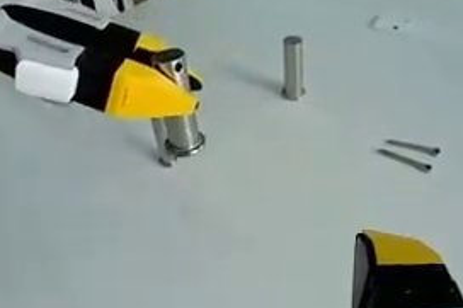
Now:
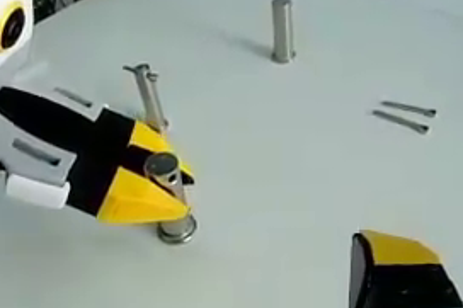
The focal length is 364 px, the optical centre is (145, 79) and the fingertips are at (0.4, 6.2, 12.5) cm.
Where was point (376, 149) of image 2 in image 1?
[381, 187]
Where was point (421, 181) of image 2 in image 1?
[422, 219]
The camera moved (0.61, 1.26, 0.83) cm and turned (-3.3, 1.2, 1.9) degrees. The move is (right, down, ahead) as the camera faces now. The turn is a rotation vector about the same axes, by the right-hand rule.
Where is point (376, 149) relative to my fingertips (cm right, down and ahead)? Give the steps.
In image 1: (381, 187)
Lens distortion: too large to triangulate
Depth ≈ 23.2 cm
Right of the camera ≈ 17.5 cm
Down from the camera ≈ 5.3 cm
Offset = (right, down, depth) − fingertips = (17.5, 5.3, 23.2) − (0.4, 6.2, 12.5) = (17.1, -0.9, 10.7) cm
Between the fingers? no
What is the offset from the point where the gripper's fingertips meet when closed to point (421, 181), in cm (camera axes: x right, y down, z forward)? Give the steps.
In image 1: (422, 219)
Lens distortion: too large to triangulate
Depth ≈ 19.4 cm
Right of the camera ≈ 19.4 cm
Down from the camera ≈ 7.2 cm
Offset = (right, down, depth) − fingertips = (19.4, 7.2, 19.4) − (0.4, 6.2, 12.5) = (19.0, 1.0, 6.9) cm
Between the fingers? no
